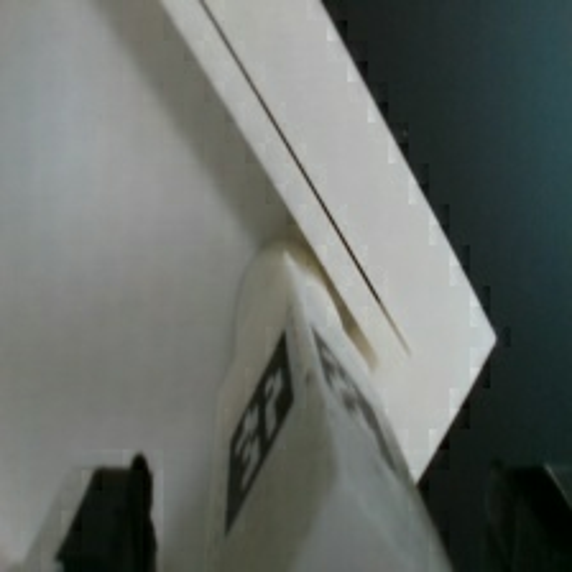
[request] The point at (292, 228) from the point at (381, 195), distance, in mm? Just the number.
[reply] 36
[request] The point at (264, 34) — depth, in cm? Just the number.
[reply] 10.4
